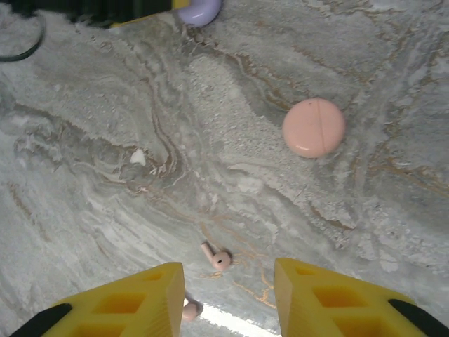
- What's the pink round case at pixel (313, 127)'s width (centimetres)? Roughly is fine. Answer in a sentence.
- The width across the pink round case at pixel (313, 127) works out to 5 cm.
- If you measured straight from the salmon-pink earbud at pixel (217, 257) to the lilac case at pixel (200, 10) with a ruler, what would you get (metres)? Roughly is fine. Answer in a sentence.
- The segment joining the salmon-pink earbud at pixel (217, 257) and the lilac case at pixel (200, 10) has a length of 0.25 m.
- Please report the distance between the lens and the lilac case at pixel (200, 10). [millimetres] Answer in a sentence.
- The lilac case at pixel (200, 10) has a depth from the camera of 279 mm.
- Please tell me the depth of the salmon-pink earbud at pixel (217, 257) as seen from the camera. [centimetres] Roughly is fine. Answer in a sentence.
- The z-distance from the camera to the salmon-pink earbud at pixel (217, 257) is 25 cm.
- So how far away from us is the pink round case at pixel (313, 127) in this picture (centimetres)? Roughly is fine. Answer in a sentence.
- The depth of the pink round case at pixel (313, 127) is 22 cm.
